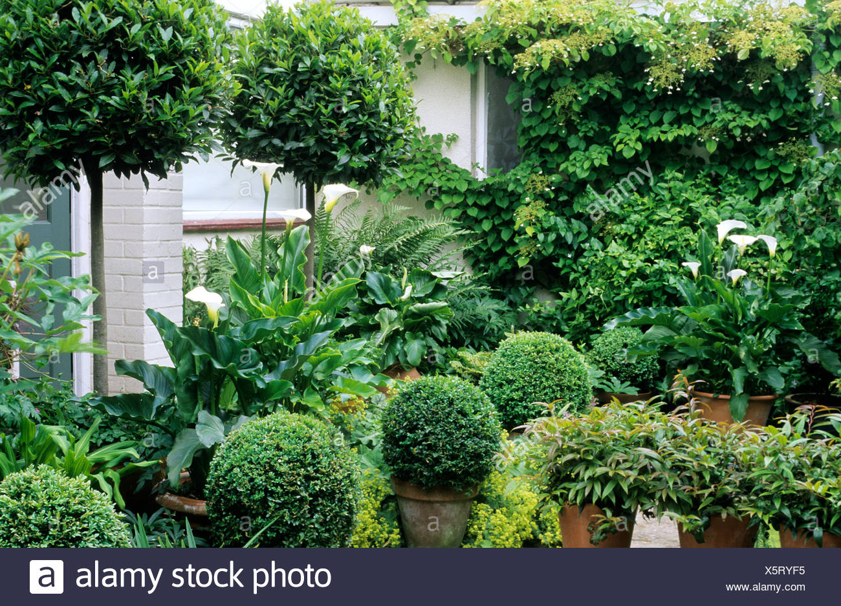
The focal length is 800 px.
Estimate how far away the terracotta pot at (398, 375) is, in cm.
561.3
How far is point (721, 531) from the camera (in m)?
3.133
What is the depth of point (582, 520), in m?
3.350
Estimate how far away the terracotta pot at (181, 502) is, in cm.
352.5
